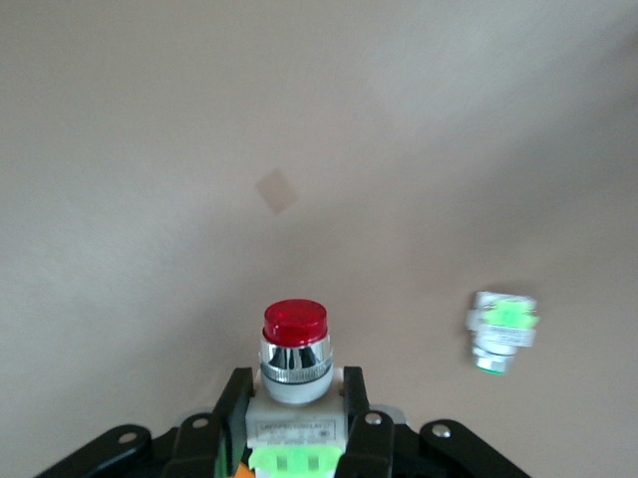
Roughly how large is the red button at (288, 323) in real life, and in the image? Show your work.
Actual size ≈ 2.2 cm
Edge pixels: (265, 323), (326, 323)
Size in pixels = 326 − 265 = 61 px
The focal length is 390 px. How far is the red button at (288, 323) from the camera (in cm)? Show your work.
Depth = focal length × actual size ÷ size in pixels = 390 × 2.2 ÷ 61 = 14.1 cm
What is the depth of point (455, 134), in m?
0.288
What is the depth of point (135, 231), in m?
0.318
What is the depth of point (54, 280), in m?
0.332
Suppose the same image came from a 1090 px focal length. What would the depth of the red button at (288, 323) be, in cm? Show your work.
Depth = focal length × actual size ÷ size in pixels = 1090 × 2.2 ÷ 61 = 39.3 cm
